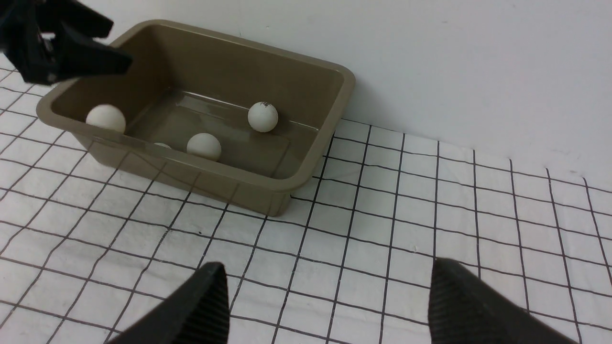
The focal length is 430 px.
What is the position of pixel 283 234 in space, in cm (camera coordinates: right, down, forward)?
(-3.6, 6.1, 48.2)

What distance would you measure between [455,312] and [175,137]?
527mm

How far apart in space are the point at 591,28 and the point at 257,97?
15.92 inches

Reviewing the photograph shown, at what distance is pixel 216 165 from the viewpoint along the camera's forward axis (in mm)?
425

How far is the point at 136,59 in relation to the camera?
1.880 feet

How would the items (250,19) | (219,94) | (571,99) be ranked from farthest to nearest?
(219,94) > (250,19) > (571,99)

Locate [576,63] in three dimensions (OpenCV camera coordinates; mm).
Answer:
(291, -130, 485)

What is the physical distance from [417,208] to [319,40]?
0.246 meters

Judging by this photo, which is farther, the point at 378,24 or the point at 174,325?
the point at 378,24

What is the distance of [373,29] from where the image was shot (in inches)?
20.71

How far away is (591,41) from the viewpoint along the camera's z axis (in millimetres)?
465

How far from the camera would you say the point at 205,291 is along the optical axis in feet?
0.318

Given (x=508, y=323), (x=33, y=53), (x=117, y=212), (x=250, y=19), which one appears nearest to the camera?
(x=508, y=323)

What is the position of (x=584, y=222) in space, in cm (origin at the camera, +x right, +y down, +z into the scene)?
(32.7, 5.2, 53.0)

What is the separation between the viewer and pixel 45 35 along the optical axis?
368 mm

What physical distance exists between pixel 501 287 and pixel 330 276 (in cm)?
18.1

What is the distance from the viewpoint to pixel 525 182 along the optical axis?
56.9cm

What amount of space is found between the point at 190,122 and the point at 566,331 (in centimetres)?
50.7

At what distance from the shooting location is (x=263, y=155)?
0.565 meters

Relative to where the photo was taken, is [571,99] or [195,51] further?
[195,51]

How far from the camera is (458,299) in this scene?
0.321 feet

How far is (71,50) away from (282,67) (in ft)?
0.867

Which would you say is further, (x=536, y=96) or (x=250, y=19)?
(x=250, y=19)
